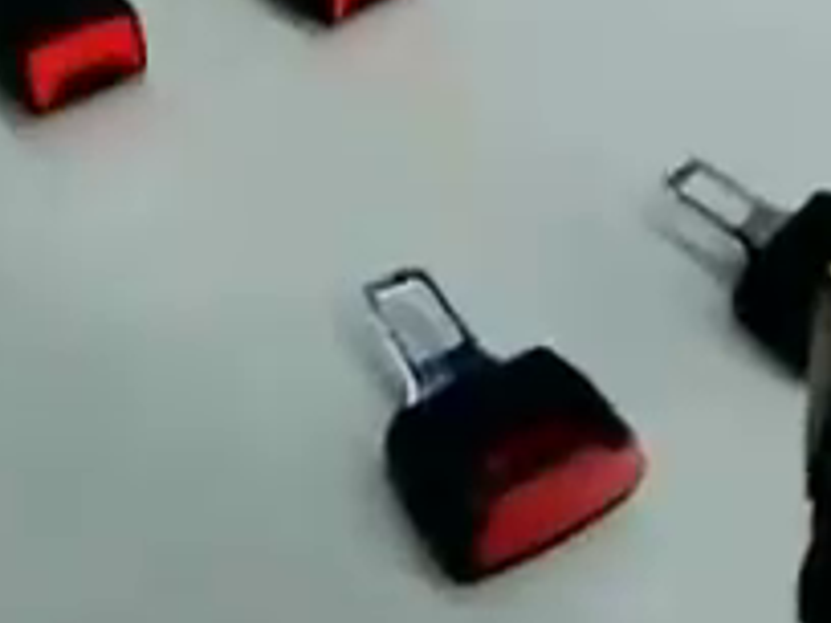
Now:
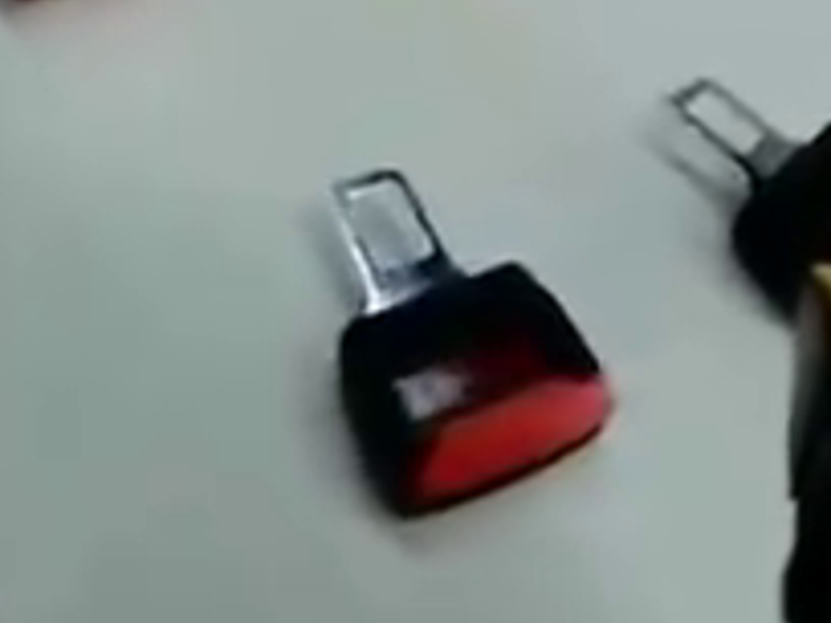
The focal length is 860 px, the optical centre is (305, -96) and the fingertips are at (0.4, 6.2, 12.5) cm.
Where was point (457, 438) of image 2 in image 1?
[506, 509]
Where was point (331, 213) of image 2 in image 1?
[364, 315]
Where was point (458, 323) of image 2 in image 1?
[497, 405]
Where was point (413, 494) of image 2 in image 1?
[469, 562]
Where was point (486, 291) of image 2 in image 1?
[519, 373]
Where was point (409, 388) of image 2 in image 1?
[459, 468]
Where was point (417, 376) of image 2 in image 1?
[465, 457]
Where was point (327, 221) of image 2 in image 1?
[362, 323]
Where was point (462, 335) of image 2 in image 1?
[502, 416]
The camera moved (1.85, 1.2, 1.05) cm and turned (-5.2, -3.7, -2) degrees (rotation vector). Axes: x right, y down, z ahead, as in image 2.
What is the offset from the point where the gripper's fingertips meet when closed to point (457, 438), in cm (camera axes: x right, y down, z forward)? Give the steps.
Match in image 1: (506, 509)
Lens distortion: too large to triangulate
Estimated depth ≈ 14.3 cm
Right of the camera ≈ 3.0 cm
Down from the camera ≈ 10.5 cm
Offset = (right, down, depth) - fingertips = (3.0, 10.5, 14.3) - (0.4, 6.2, 12.5) = (2.6, 4.3, 1.8) cm
Between the fingers? no
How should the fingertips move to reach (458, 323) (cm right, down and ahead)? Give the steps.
Match in image 1: (497, 405)
Lens distortion: too large to triangulate
Estimated depth ≈ 16.4 cm
Right of the camera ≈ 3.2 cm
Down from the camera ≈ 8.9 cm
Offset = (right, down, depth) - fingertips = (3.2, 8.9, 16.4) - (0.4, 6.2, 12.5) = (2.8, 2.7, 3.9) cm
Between the fingers? no
